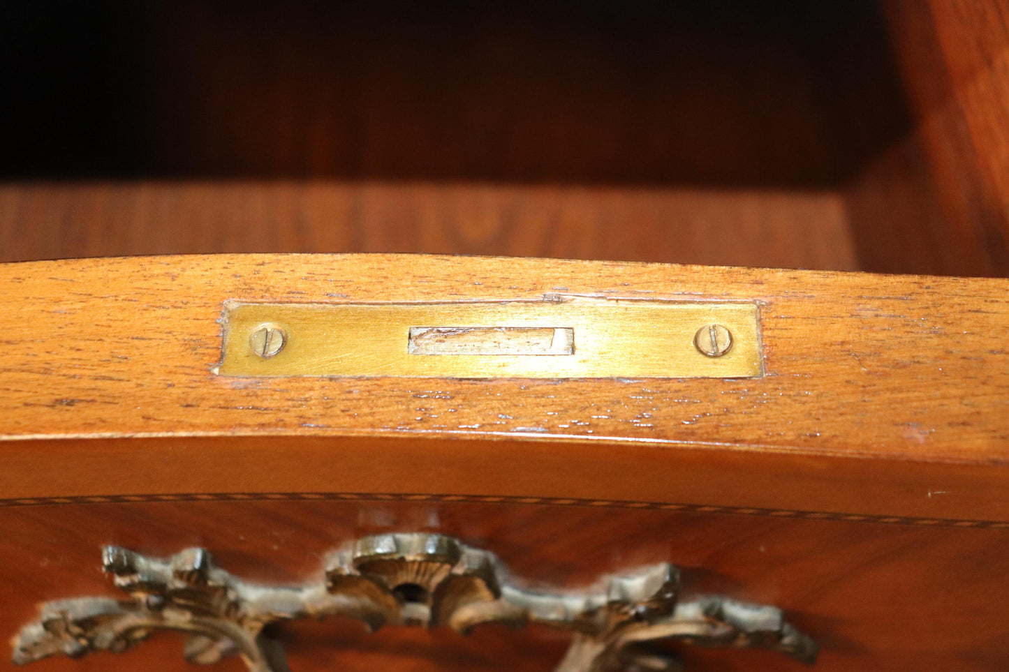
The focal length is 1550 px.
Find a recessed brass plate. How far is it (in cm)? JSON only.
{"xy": [489, 341], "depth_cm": 20.2}
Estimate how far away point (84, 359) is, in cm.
20.0
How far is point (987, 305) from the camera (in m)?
0.205
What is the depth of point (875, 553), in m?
0.213
